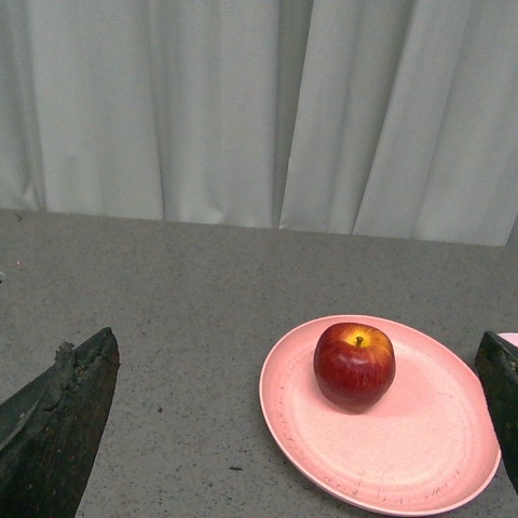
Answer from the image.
### Could you estimate how far the apple is from the gripper's fingertips in each direction? Please give signed x, y, z in meters, where the axes are x right, y up, z backward.
(0.081, -0.069, -0.291)

